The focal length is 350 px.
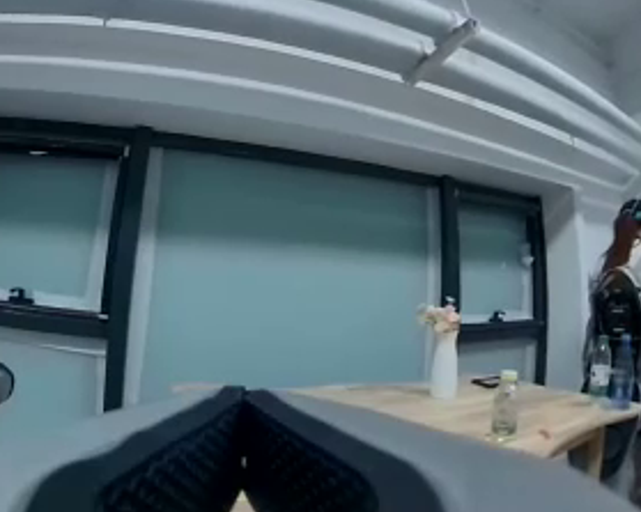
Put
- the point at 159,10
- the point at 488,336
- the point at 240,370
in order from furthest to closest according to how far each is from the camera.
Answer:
the point at 488,336
the point at 240,370
the point at 159,10

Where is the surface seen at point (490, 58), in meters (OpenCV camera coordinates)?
(0.701, -0.747, 1.222)

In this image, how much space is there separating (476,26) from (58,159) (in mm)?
1690

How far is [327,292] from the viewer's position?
169.8cm

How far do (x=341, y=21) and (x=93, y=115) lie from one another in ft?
3.37

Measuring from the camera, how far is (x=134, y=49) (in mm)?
1013

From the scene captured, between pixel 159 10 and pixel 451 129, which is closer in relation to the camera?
pixel 159 10

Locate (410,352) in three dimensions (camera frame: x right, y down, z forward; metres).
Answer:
(0.494, 0.525, 1.914)

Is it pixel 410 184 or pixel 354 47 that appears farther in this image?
pixel 410 184

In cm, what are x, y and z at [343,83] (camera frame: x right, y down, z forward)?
(11.8, -72.3, 138.2)

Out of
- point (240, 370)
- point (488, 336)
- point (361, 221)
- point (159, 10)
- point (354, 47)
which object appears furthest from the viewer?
point (488, 336)

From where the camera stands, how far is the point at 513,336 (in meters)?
2.29

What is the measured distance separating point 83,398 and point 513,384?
147.2 cm

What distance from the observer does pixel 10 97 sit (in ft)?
2.91

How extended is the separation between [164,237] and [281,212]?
0.56 m

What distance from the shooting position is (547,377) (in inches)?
93.40

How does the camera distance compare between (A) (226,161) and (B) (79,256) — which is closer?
(B) (79,256)

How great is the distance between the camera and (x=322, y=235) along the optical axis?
1709mm

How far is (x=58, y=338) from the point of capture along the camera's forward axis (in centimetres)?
113.0

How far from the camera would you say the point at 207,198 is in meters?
1.46

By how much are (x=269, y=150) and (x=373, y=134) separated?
1.557ft

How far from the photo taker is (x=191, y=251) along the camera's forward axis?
1.41 m

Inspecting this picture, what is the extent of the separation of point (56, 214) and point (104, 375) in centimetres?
70.1
